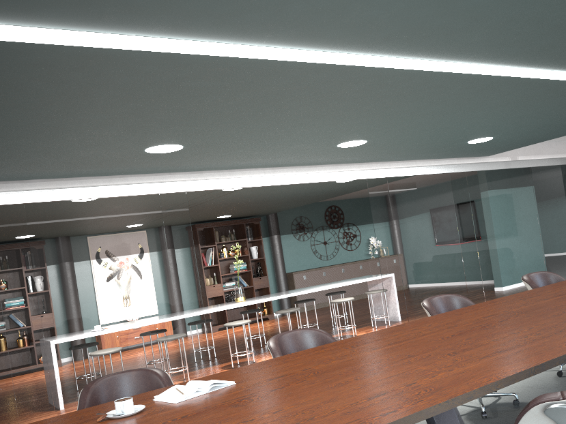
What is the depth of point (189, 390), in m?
2.47
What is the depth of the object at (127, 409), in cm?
227.4
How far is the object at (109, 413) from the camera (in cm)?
224.8
